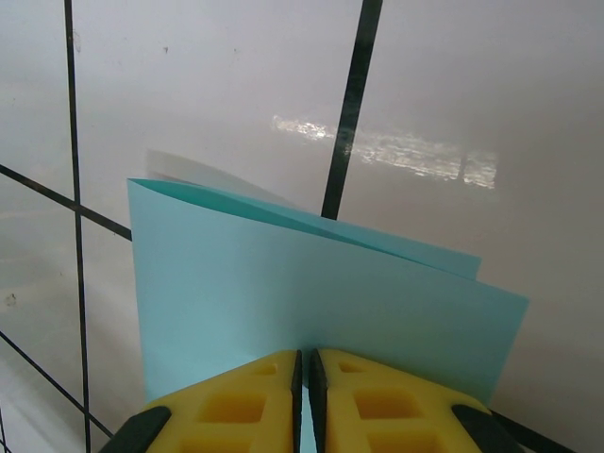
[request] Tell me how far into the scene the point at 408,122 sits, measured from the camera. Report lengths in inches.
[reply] Around 2.7 inches.
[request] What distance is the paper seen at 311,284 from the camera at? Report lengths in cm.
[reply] Around 8.7 centimeters.
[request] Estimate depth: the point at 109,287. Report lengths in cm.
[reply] Around 13.6 centimeters.
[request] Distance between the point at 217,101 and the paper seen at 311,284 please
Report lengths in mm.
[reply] Around 50 millimeters.
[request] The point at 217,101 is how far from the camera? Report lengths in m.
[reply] Around 0.091 meters.
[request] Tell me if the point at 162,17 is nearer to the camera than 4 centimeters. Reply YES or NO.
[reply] NO.
